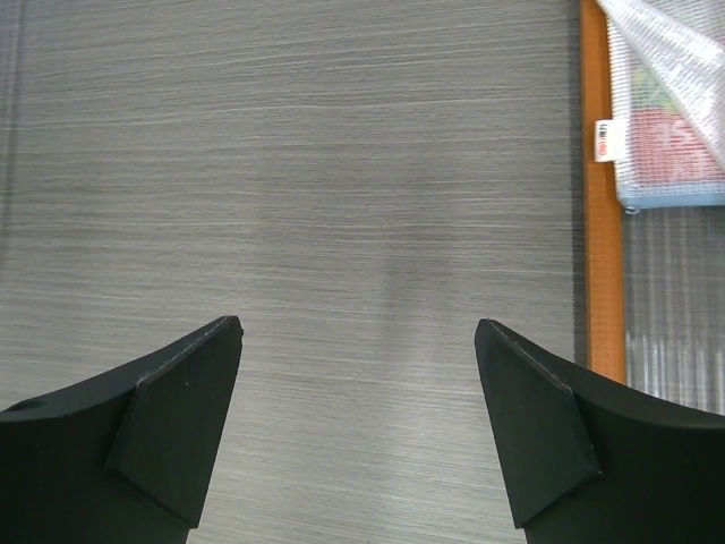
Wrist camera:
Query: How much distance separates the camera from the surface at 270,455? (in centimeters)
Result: 35.1 cm
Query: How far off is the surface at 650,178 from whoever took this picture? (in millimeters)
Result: 261 mm
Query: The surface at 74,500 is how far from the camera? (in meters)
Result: 0.067 m
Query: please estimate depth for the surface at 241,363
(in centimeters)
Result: 36.1 cm
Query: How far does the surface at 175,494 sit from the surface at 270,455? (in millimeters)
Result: 272 mm
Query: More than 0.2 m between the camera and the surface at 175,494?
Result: No
